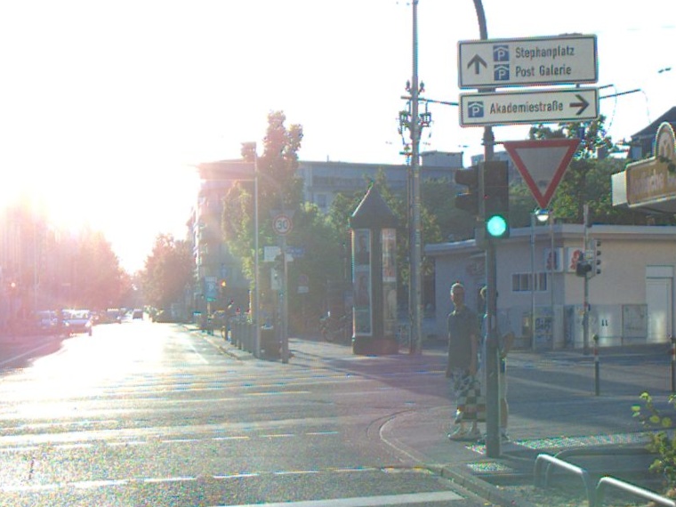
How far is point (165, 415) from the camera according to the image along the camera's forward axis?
2161 cm

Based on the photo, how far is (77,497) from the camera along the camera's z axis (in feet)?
39.2

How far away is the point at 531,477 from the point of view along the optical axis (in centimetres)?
1358

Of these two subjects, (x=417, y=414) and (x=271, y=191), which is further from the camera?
(x=271, y=191)

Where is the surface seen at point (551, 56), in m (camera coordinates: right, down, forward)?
(2.30, -2.02, 15.62)

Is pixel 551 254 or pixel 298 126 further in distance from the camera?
pixel 298 126

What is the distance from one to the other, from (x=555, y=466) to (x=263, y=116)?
41.6 meters

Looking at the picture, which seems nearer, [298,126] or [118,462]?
[118,462]

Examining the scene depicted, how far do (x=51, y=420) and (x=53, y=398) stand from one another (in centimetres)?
459

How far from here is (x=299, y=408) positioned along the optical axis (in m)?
23.0

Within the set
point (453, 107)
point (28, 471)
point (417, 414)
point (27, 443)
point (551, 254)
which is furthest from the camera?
point (551, 254)

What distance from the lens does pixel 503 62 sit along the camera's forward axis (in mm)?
15669

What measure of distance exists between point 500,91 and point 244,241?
4578cm

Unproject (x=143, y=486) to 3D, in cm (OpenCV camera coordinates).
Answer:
(-176, 201, 1290)

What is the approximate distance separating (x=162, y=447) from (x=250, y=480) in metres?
3.52

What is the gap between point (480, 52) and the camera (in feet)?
51.5

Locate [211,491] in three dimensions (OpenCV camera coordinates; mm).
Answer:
(-1114, 1996, 12544)

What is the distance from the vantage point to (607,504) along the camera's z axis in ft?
36.6

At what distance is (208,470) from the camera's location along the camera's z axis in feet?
46.7

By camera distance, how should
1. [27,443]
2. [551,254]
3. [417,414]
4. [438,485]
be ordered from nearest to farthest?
[438,485], [27,443], [417,414], [551,254]

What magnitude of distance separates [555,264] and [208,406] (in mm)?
27921

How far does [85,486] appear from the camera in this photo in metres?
12.8

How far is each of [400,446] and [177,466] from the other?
10.9ft
